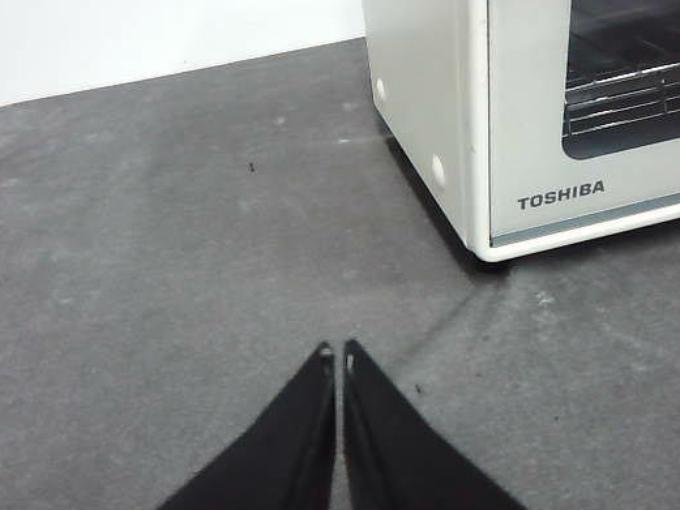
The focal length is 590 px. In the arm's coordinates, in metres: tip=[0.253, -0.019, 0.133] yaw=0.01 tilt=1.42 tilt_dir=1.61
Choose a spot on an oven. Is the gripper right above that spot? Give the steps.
Oven: at (557, 46)
Where the gripper would land: below the picture
Offset right in the picture ≈ 0.090 m
Offset up in the picture ≈ 0.132 m
Picture right, in the arm's axes = (cos(yaw), sin(yaw)) = (cos(0.01), sin(0.01)) = (1.000, 0.010)
Picture up, in the arm's axes = (-sin(yaw), cos(yaw)) = (-0.010, 1.000)
Move = offset right * picture right + offset up * picture up = 0.090 * (1.000, 0.010) + 0.132 * (-0.010, 1.000) = (0.089, 0.133) m
New position = tip + move = (0.253, -0.019) + (0.089, 0.133) = (0.342, 0.114) m
Length of the move = sqrt(0.089^2 + 0.133^2) = 0.160 m
Lined up (within 0.02 m)? 0.160 >= 0.02, so no
